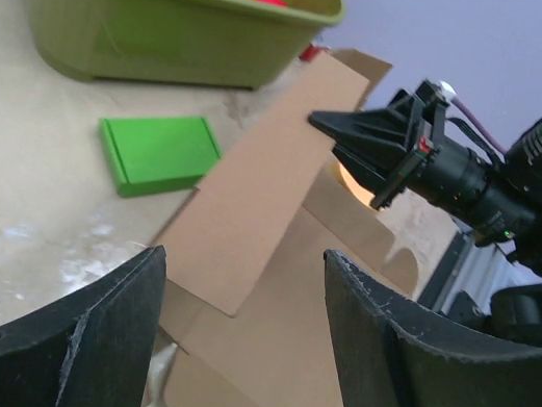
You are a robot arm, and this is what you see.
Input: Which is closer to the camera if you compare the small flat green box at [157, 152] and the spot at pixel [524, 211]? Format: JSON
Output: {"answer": "spot at pixel [524, 211]"}
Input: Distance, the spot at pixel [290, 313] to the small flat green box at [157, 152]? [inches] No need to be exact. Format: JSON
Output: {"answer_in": 9}
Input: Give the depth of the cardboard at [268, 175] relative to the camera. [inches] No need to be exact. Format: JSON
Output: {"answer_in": 11}
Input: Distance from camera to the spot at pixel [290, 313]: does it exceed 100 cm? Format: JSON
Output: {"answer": false}
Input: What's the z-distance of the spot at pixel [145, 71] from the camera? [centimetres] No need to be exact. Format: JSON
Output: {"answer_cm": 47}
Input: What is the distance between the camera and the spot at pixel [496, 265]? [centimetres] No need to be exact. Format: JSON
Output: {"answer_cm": 76}
